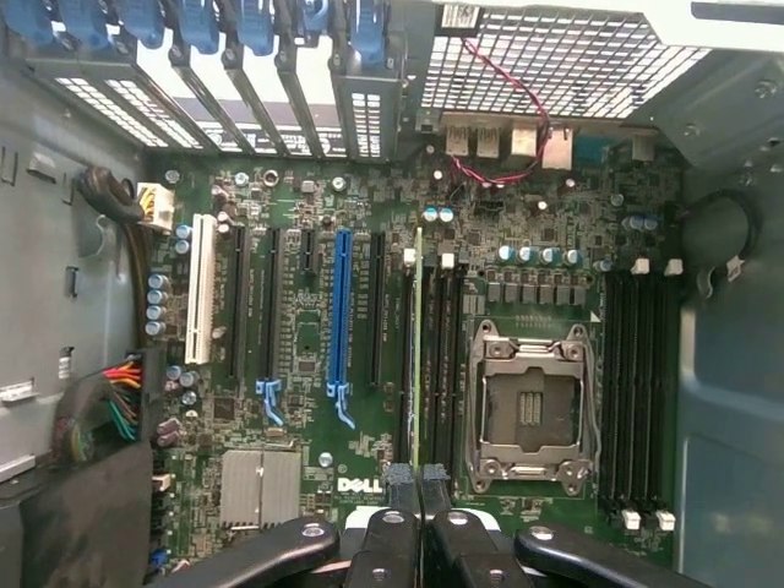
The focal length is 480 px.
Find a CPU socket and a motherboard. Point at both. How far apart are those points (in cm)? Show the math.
CPU socket: pixel (527, 398), depth ≈ 28.9 cm
Motherboard: pixel (360, 319), depth ≈ 29.0 cm
Offset in the image plane ≈ 11.1 cm
Depth offset = 29.0 - 28.9 = 0.1 cm
Distance = √(offset in the image plane² + depth offset²) = √(11.1² + 0.1²) = 11.1 cm
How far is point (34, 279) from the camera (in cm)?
20.4
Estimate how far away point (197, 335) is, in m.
0.273
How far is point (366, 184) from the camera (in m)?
0.293
